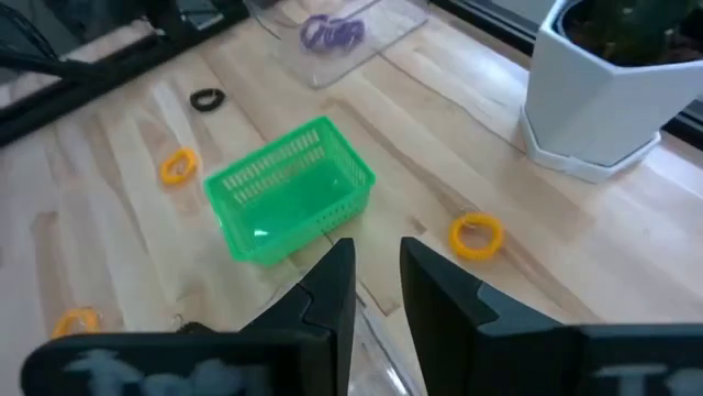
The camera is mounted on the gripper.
* **distance the orange keychain at (174, 175) to the purple keychain at (337, 33):** 31.6 centimetres
* **width of the orange keychain at (174, 175) in scene:** 5.3 centimetres
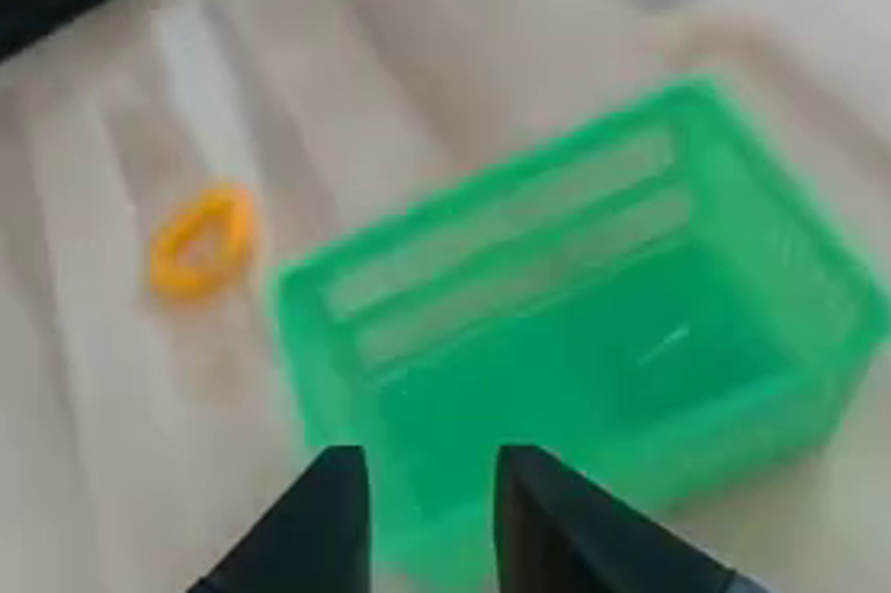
* **distance the green tray at (616, 309) to the orange keychain at (187, 280):** 18.0 centimetres
